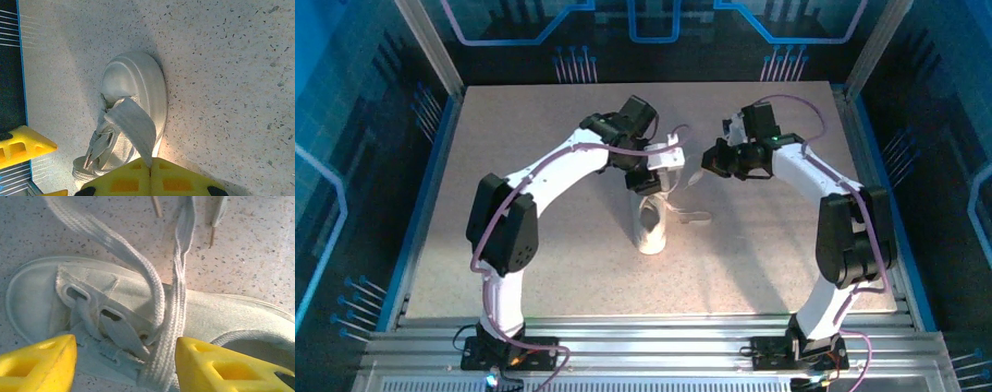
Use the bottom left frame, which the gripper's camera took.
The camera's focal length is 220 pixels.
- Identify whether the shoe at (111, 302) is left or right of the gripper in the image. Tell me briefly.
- For alignment with the shoe at (111, 302), the direction of travel is left.
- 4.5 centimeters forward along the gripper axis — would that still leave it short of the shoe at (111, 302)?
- Yes.
